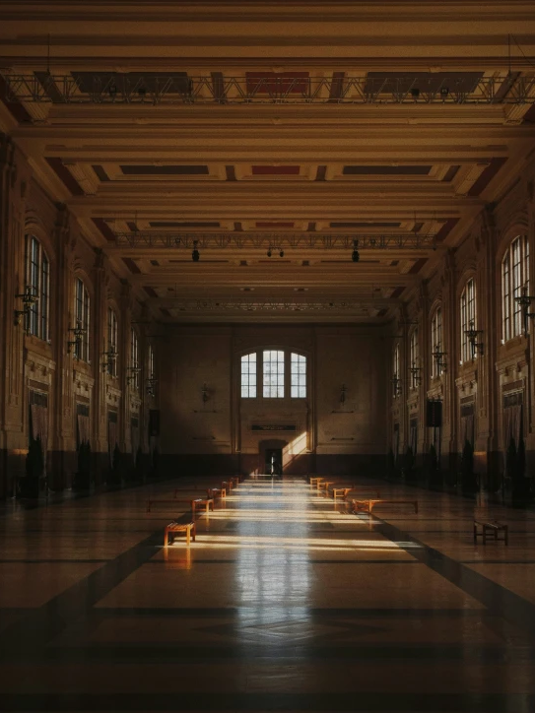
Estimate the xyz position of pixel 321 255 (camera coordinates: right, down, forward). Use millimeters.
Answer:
(2112, -3935, 37645)

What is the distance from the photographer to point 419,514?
20.1 meters

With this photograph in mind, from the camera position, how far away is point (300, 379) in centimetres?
5431

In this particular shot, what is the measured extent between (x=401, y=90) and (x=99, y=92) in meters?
6.85

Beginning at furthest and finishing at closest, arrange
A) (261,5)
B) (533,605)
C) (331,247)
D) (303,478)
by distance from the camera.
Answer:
(303,478), (331,247), (261,5), (533,605)

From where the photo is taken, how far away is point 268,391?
177 feet

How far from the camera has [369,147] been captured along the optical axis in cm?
2509

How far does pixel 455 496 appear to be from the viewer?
2784cm

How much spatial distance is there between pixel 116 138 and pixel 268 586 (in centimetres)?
1715

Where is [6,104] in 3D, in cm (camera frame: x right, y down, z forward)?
(-605, -583, 2240)

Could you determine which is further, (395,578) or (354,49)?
(354,49)

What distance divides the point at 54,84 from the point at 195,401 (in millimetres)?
34513

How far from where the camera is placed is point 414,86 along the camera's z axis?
2142cm

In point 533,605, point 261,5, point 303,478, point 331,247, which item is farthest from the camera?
point 303,478

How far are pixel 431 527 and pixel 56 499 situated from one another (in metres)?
12.1

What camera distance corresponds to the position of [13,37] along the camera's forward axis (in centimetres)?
1864

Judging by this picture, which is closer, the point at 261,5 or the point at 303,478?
the point at 261,5

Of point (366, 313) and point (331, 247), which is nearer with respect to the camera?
point (331, 247)

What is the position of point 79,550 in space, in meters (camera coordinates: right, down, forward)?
(-2.51, 2.58, 12.88)

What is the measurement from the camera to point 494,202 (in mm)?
30006

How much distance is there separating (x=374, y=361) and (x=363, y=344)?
3.93ft

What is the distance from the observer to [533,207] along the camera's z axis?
2521 cm

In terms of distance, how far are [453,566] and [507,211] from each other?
1943 centimetres
